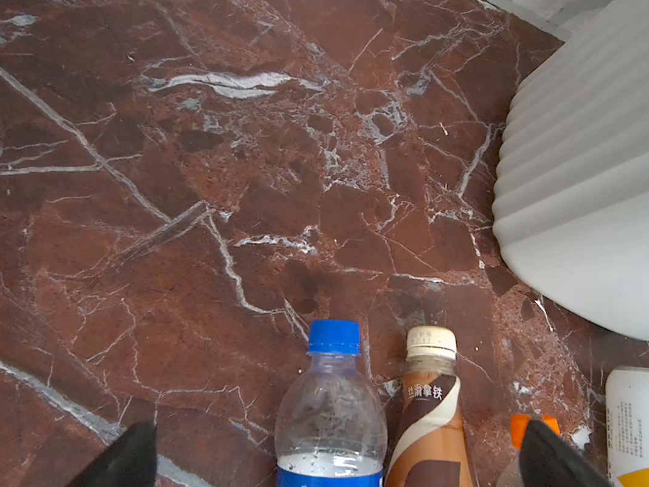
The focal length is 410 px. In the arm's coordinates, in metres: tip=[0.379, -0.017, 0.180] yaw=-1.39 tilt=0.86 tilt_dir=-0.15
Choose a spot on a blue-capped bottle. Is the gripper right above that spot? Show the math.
Blue-capped bottle: at (329, 426)
Spot straight below the gripper: (230, 398)
Offset right in the picture: about 0.042 m
Offset up in the picture: about -0.010 m
Picture right, in the arm's axes = (cos(yaw), sin(yaw)) = (cos(-1.39), sin(-1.39)) = (0.180, -0.984)
Picture up, in the arm's axes = (-sin(yaw), cos(yaw)) = (0.984, 0.180)
Move = offset right * picture right + offset up * picture up = 0.042 * (0.180, -0.984) + (-0.010) * (0.984, 0.180) = (-0.002, -0.043) m
Goal = tip + move = (0.379, -0.017) + (-0.002, -0.043) = (0.377, -0.060) m
Length of the move = sqrt((-0.002)^2 + (-0.043)^2) = 0.043 m
Lined up (within 0.02 m)? 0.043 >= 0.02, so no
